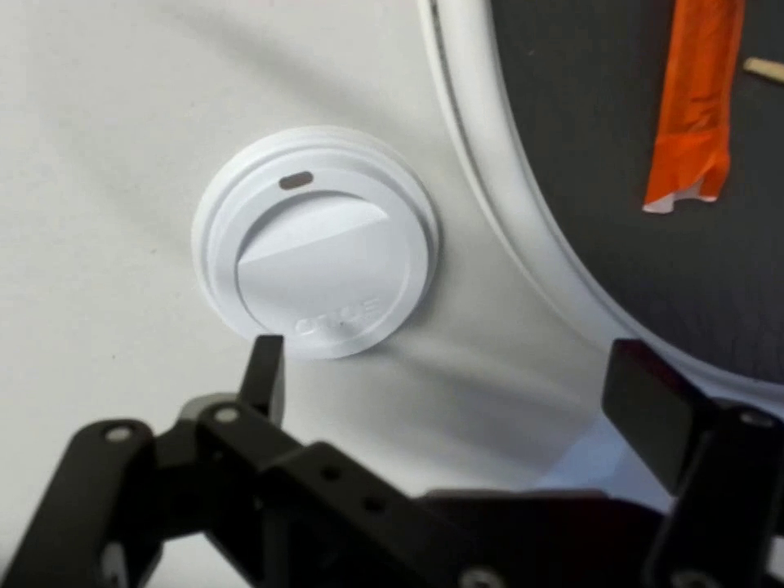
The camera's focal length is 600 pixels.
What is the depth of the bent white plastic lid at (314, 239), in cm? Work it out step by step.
Actual size ≈ 8.7 cm
Endpoints: (204, 193), (426, 286)
Apparent size = √((426 − 204)² + (286 − 193)²) = 241 px
Distance = focal length × actual size / apparent size = 600 × 8.7 / 241 = 21.7 cm
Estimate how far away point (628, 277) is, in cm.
21.9
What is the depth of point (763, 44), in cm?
18.3
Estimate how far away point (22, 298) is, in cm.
21.5
